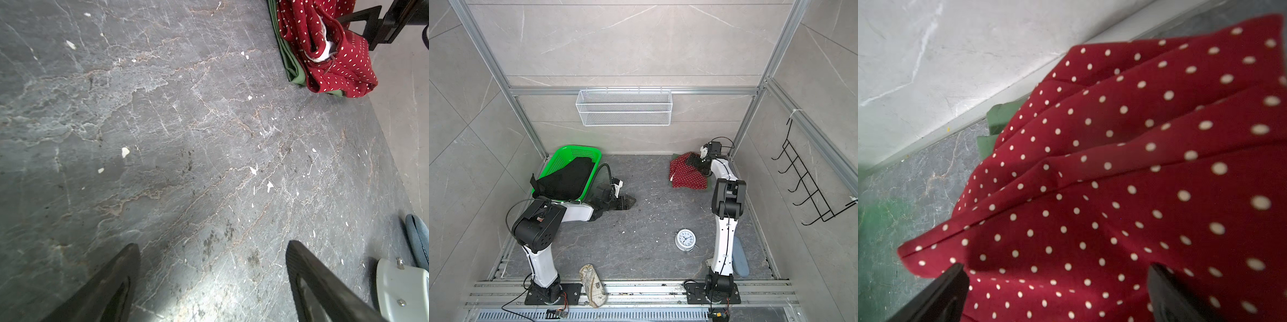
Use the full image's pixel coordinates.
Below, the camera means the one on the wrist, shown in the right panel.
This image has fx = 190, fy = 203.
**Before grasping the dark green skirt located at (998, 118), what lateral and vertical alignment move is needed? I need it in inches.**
left by 2.4, then up by 1.8

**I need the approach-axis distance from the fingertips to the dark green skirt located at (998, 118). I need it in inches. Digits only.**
4.9

